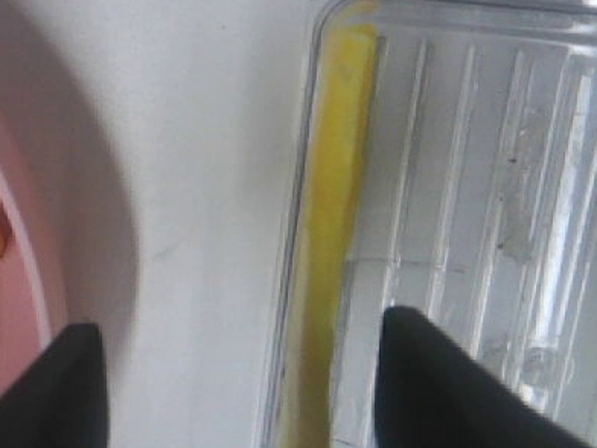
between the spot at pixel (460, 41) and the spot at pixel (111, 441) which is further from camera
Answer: The spot at pixel (111, 441).
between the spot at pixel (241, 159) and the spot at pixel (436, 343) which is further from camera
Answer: The spot at pixel (241, 159).
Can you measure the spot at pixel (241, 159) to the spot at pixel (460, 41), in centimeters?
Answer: About 5.8 cm.
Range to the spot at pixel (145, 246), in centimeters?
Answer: About 19.5 cm.
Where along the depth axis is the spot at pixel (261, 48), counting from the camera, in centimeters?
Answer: About 18.0 cm.
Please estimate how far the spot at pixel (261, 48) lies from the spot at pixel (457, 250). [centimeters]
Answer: About 6.9 cm.
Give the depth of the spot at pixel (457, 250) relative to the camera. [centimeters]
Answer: About 19.3 cm.
